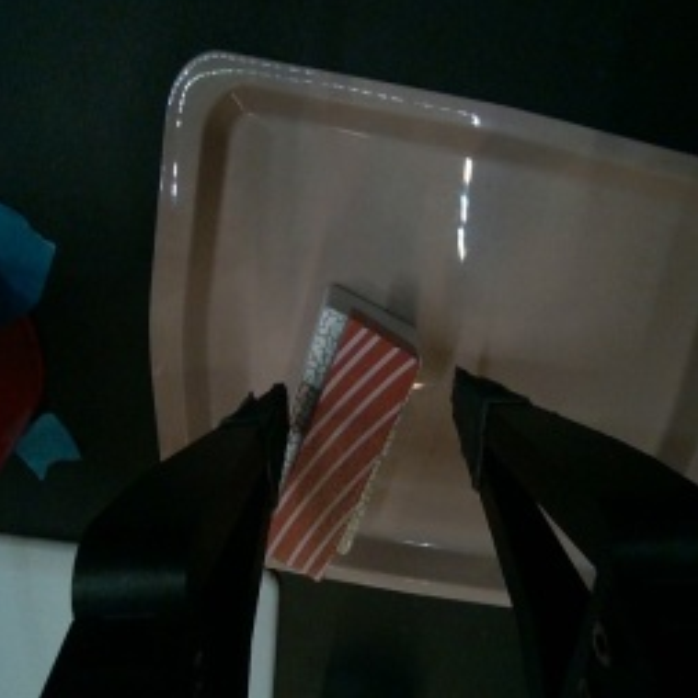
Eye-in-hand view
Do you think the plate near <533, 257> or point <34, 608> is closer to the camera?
Going with the plate near <533, 257>.
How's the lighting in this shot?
It's dim overall, with a few bright reflections on the glossy plate.
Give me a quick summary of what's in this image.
A dark gripper's two fingers reach over a pale pinkish tray or plate holding a slim box-like item with a red, white-striped face, with blue and red objects at the left edge.
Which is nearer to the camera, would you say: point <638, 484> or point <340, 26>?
point <638, 484>
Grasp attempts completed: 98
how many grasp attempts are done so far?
98 grasp attempts
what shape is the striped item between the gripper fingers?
Long, thin rectangular block
